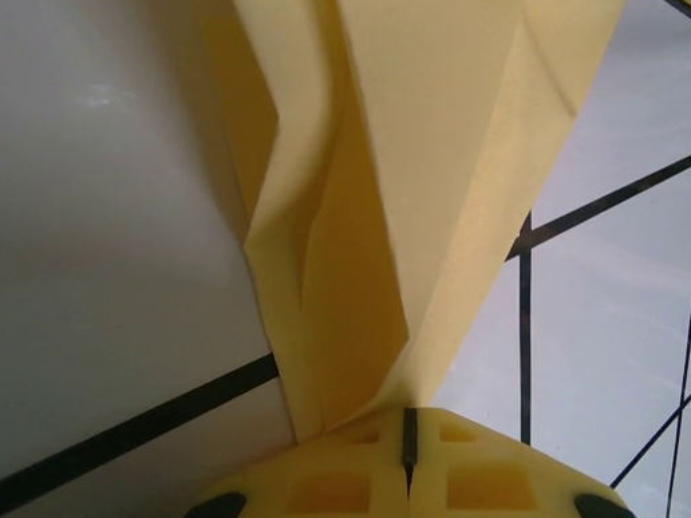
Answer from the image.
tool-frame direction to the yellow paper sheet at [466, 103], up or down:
up
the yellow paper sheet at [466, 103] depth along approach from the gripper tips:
16 millimetres
